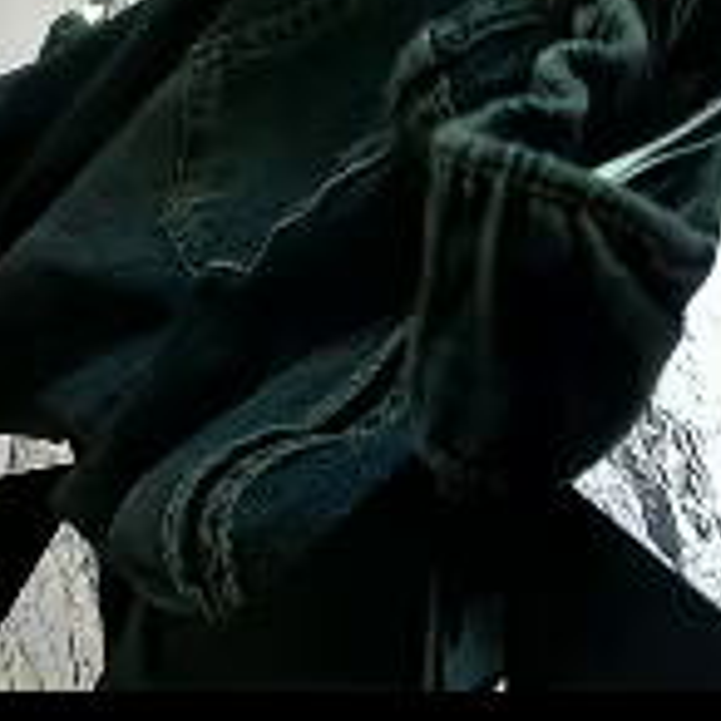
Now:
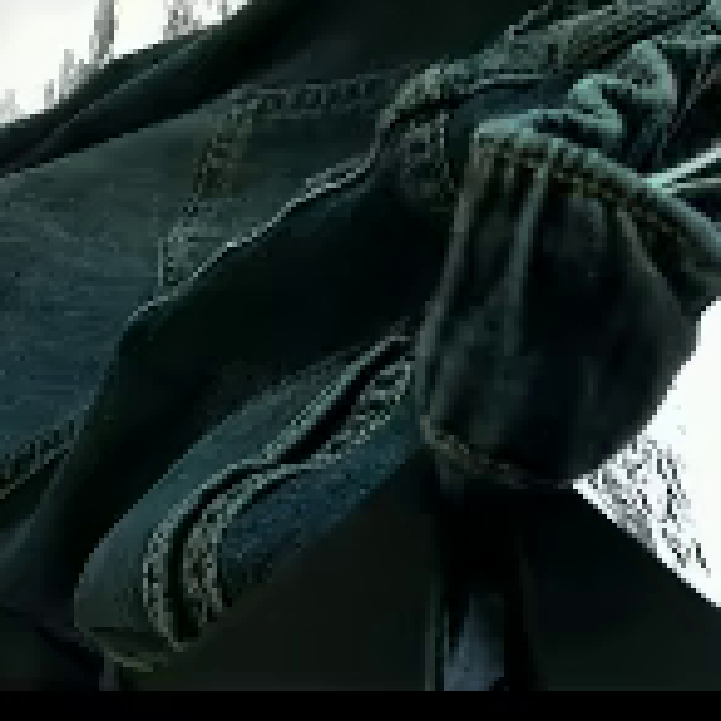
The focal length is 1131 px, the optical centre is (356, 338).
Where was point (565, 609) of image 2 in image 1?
on the gripper
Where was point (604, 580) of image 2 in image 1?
on the gripper
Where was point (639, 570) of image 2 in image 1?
on the gripper
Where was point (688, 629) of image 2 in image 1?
on the gripper
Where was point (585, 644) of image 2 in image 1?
on the gripper
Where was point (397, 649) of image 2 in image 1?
on the gripper
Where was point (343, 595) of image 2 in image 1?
on the gripper
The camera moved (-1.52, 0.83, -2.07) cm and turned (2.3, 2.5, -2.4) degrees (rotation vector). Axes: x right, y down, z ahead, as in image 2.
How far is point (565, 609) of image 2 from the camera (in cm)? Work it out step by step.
Same point in image 1: it moves with the camera, so can't triangulate
Estimated depth: about 11.4 cm
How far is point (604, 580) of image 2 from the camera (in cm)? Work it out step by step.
Same point in image 1: it moves with the camera, so can't triangulate
Estimated depth: about 11.8 cm
